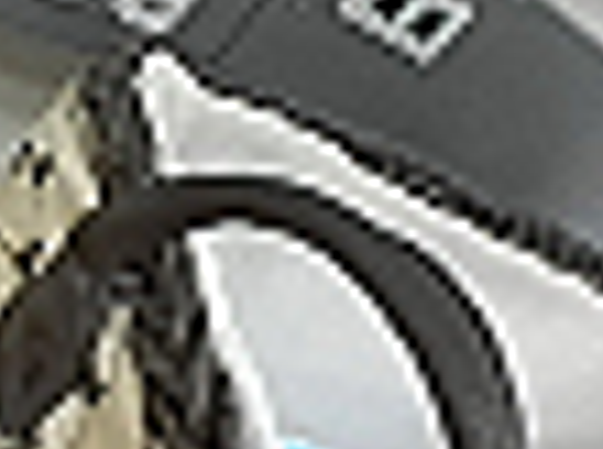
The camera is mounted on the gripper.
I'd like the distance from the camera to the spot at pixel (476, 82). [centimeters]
Estimated at 49.1 centimeters.
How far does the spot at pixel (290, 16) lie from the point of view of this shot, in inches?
About 16.0 inches from the camera.
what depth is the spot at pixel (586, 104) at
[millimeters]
Roughly 548 millimeters from the viewpoint.
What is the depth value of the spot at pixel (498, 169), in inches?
That's 22.2 inches.
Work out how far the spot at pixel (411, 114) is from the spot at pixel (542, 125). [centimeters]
Somewhere around 9.7 centimeters.
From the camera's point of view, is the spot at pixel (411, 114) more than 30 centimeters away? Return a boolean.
True
